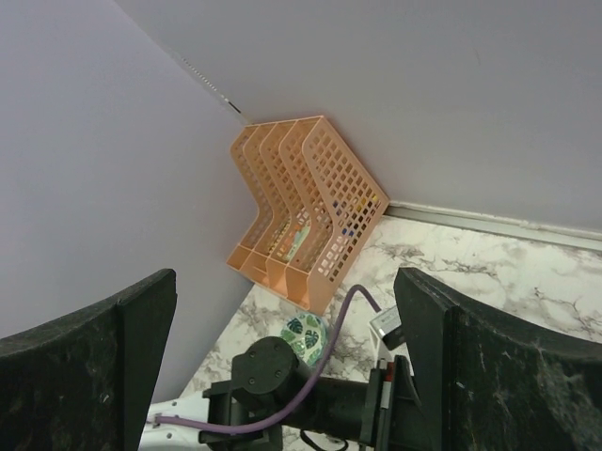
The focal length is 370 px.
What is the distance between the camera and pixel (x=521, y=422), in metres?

about 0.068 metres

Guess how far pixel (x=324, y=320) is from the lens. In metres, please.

about 0.782 metres

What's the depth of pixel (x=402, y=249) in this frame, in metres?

about 0.762 metres

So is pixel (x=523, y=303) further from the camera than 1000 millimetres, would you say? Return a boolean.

false

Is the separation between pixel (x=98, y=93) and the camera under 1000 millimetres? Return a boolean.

true

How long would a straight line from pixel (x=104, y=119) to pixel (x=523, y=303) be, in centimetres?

about 86.7 centimetres

